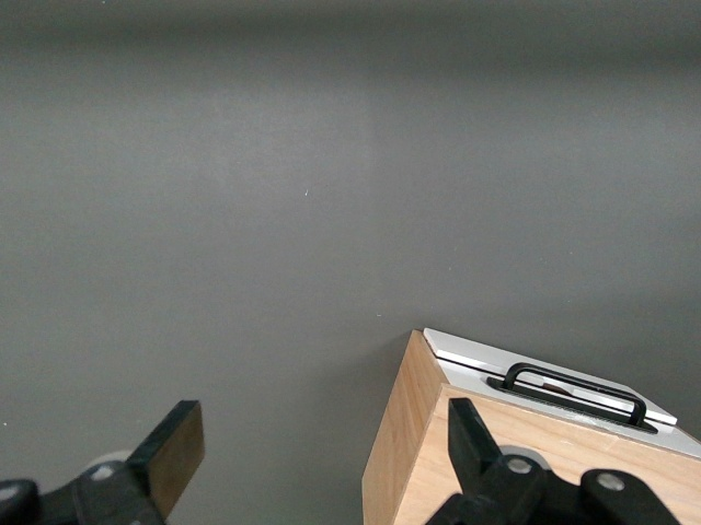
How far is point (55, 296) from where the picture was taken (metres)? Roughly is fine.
I'd estimate 0.62 m.
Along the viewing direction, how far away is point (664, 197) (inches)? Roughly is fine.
24 in from the camera.
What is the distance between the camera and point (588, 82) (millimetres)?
Depth: 586 mm.
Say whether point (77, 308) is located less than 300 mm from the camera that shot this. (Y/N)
N
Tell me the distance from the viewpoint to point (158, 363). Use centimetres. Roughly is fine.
Approximately 63 cm.
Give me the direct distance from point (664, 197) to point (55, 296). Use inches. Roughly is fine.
I get 35 in.
